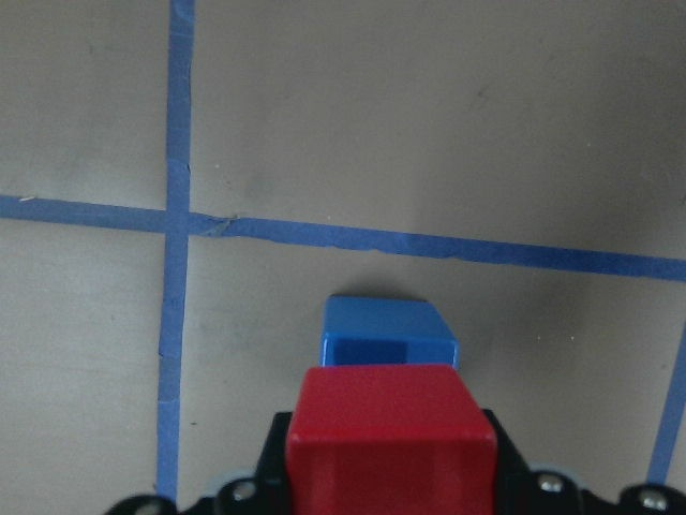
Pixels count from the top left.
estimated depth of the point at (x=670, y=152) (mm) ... 212
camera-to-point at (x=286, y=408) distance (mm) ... 233
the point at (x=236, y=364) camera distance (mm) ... 229
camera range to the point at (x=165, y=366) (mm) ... 229
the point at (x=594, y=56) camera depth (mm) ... 204
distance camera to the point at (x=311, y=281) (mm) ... 222
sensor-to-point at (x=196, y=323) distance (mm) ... 225
